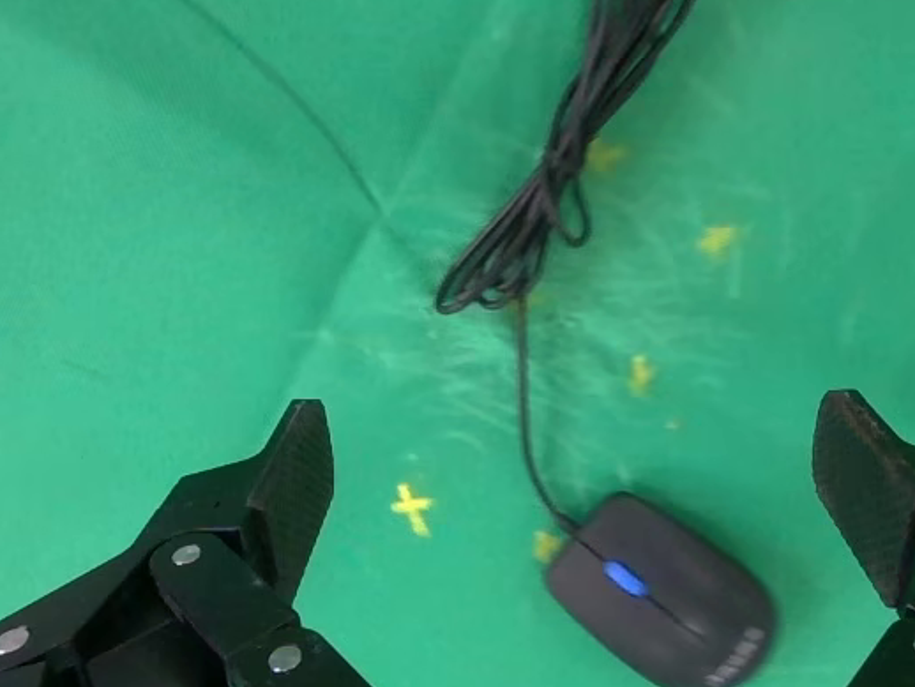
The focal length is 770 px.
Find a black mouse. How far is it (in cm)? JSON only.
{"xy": [661, 596], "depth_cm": 31.4}
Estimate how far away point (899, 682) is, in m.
0.076
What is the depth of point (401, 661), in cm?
30.9
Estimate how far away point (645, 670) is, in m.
0.323
